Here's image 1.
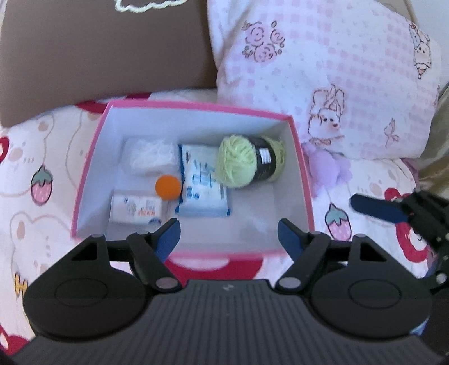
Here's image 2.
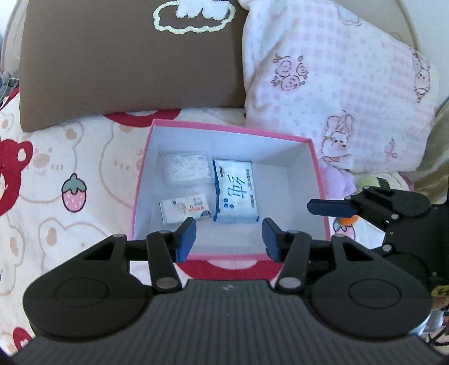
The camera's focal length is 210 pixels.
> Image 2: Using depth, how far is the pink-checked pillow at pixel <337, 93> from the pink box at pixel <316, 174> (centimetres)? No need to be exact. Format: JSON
{"answer_cm": 18}
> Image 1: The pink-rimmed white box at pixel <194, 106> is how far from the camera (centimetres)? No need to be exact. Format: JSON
{"answer_cm": 29}
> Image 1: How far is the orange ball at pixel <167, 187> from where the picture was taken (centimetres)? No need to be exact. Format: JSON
{"answer_cm": 30}
